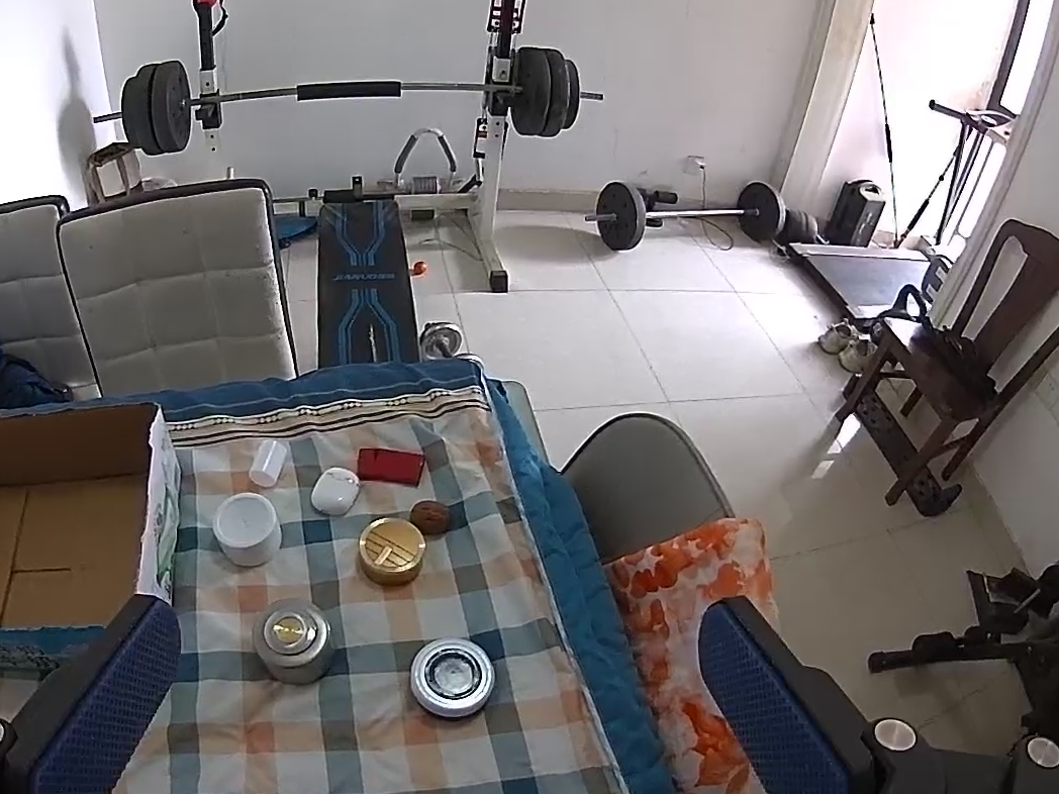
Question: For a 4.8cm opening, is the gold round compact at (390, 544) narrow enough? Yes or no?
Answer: No.

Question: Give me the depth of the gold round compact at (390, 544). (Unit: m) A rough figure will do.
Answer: About 0.61m.

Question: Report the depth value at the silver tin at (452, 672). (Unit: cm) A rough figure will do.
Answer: About 53cm.

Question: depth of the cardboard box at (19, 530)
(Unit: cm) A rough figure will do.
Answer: 60cm from the camera.

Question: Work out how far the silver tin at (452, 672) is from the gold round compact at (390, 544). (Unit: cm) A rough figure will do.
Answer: Roughly 14cm.

